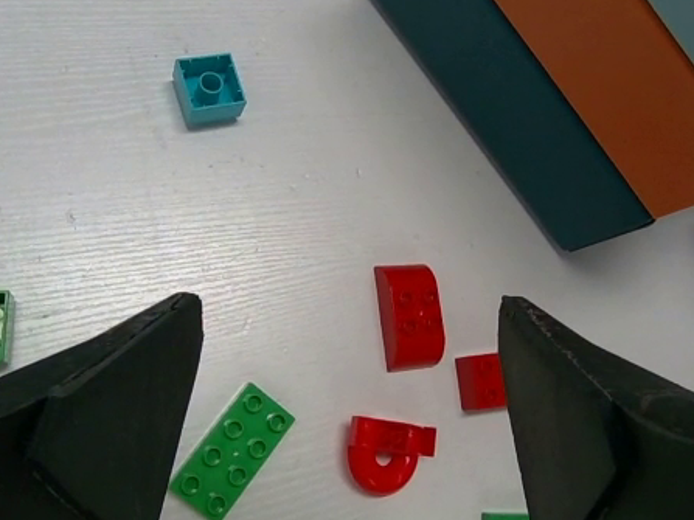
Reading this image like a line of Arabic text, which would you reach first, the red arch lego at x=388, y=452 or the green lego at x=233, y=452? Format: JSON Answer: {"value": "the red arch lego"}
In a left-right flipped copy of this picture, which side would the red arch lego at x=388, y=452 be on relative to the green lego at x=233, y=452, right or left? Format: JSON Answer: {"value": "left"}
